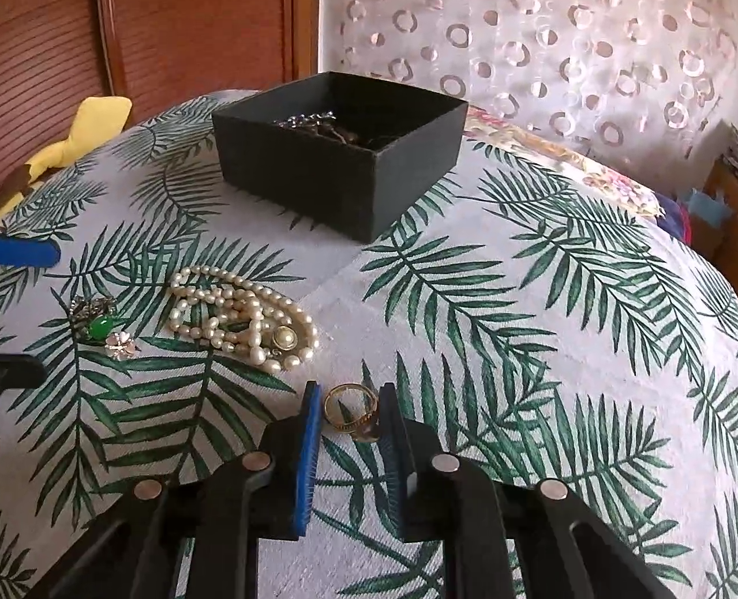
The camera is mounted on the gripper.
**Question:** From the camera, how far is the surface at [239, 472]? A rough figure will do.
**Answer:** approx. 3 inches

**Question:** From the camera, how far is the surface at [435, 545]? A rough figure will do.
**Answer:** approx. 4 inches

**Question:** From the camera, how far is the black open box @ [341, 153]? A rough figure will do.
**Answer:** approx. 6 inches

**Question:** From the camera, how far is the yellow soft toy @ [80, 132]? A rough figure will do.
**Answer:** approx. 16 inches

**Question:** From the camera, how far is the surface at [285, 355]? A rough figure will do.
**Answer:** approx. 6 inches

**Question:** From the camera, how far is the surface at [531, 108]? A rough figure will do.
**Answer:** approx. 64 inches

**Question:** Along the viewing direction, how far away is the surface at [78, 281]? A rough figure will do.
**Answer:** approx. 7 inches

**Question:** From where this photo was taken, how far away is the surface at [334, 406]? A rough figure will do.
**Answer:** approx. 5 inches

